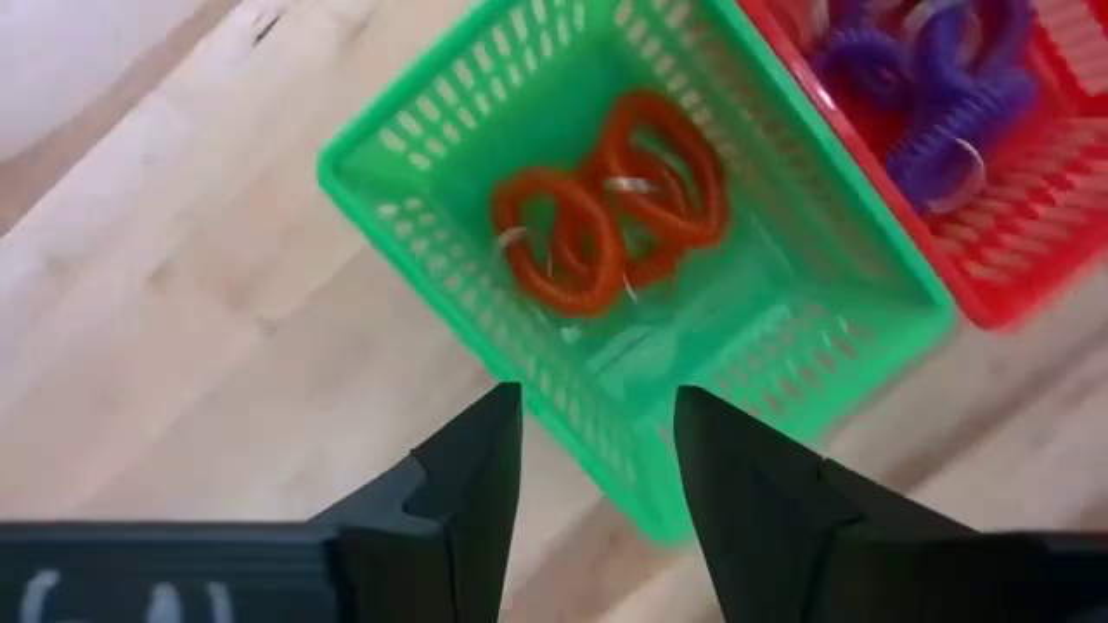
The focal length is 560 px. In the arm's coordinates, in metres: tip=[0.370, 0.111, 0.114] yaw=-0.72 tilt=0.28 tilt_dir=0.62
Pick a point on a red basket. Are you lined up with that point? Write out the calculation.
Red basket: pixel (1022, 260)
Spot straight below the gripper: (569, 349)
Offset right in the image ≈ 0.139 m
Offset up in the image ≈ 0.031 m
Image right, in the arm's axes = (cos(yaw), sin(yaw)) = (cos(-0.72), sin(-0.72)) = (0.752, -0.659)
Image up, in the arm's axes = (-sin(yaw), cos(yaw)) = (0.659, 0.752)
Move = offset right × image right + offset up × image up = 0.139 × (0.752, -0.659) + 0.031 × (0.659, 0.752) = (0.125, -0.068) m
Target = tip + move = (0.370, 0.111) + (0.125, -0.068) = (0.495, 0.043) m
Length of the move = √(0.125² + (-0.068)²) = 0.142 m
Lined up (within 0.02 m)? 0.142 ≥ 0.02, so no
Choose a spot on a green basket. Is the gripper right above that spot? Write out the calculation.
Green basket: pixel (425, 215)
Spot straight below the gripper: (569, 349)
Offset right in the image ≈ -0.049 m
Offset up in the image ≈ 0.048 m
Image right, in the arm's axes = (cos(yaw), sin(yaw)) = (cos(-0.72), sin(-0.72)) = (0.752, -0.659)
Image up, in the arm's axes = (-sin(yaw), cos(yaw)) = (0.659, 0.752)
Move = offset right × image right + offset up × image up = -0.049 × (0.752, -0.659) + 0.048 × (0.659, 0.752) = (-0.005, 0.068) m
Target = tip + move = (0.370, 0.111) + (-0.005, 0.068) = (0.365, 0.179) m
Length of the move = √((-0.005)² + 0.068²) = 0.068 m
Lined up (within 0.02 m)? 0.068 ≥ 0.02, so no
